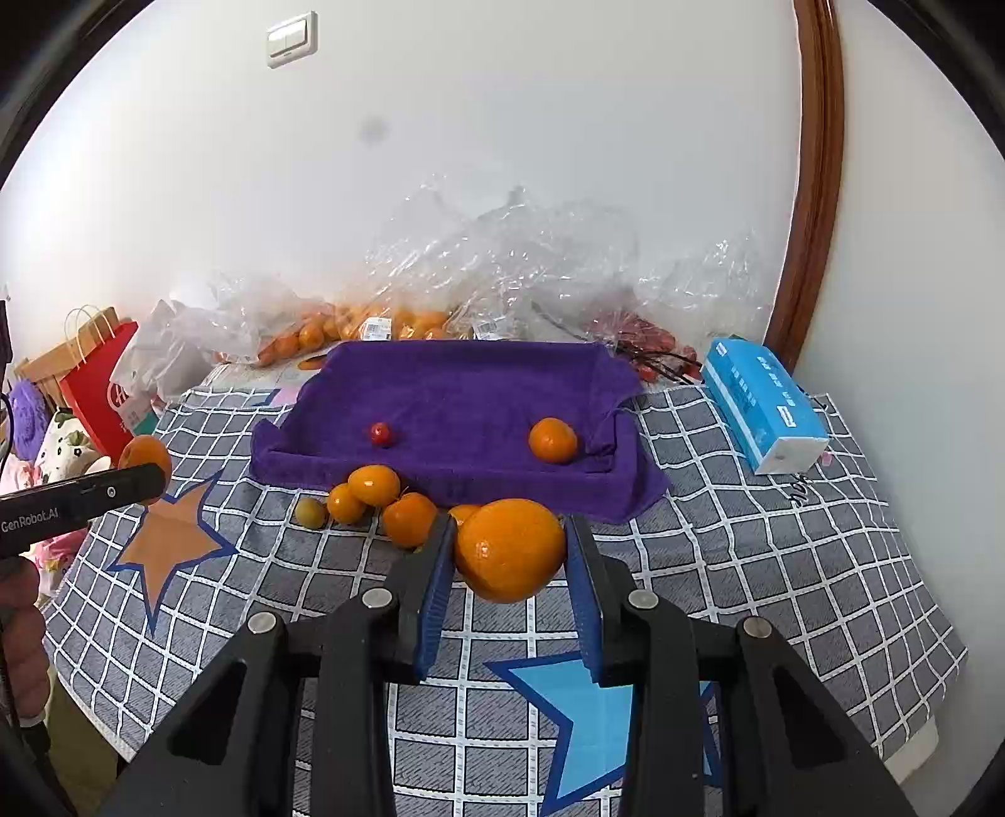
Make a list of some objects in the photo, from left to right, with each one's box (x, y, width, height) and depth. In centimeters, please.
1. clear plastic bag: [167, 274, 180, 92], 41.0 cm
2. purple towel: [250, 341, 418, 183], 39.1 cm
3. small red fruit: [370, 422, 23, 25], 35.3 cm
4. clear plastic bag: [622, 234, 152, 125], 44.2 cm
5. blue tissue pack: [702, 338, 126, 136], 29.1 cm

